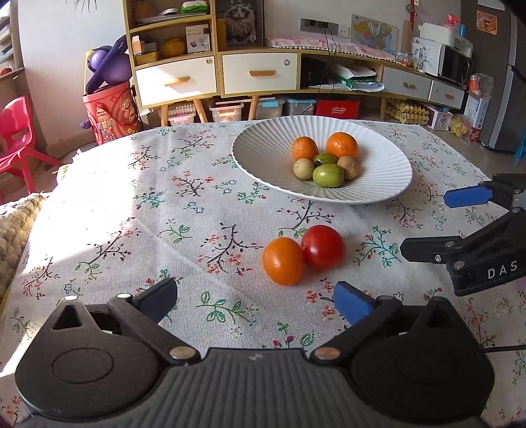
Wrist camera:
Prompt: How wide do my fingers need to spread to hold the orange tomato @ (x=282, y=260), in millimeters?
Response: 32

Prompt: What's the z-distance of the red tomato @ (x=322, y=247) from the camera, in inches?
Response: 7.2

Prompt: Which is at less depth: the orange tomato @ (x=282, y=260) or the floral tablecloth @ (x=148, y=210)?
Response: orange tomato

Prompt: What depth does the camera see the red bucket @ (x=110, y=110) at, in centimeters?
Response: 92.1

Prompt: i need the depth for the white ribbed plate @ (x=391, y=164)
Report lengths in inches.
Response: 10.2

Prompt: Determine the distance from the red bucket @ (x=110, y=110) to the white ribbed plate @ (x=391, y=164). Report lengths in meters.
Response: 1.180

